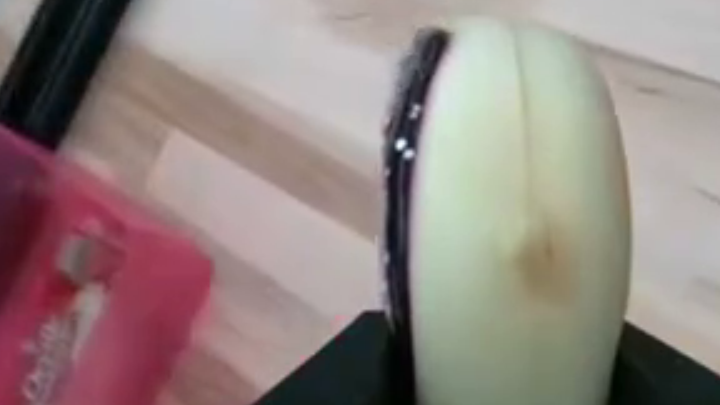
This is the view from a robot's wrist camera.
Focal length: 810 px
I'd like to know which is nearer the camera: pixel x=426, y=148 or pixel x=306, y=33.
pixel x=426, y=148

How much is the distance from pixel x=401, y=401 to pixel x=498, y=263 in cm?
2.3 centimeters

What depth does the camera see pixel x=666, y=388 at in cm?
8.0 centimeters

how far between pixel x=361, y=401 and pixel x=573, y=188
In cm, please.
3.2 centimeters

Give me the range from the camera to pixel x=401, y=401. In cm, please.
9.7 centimeters

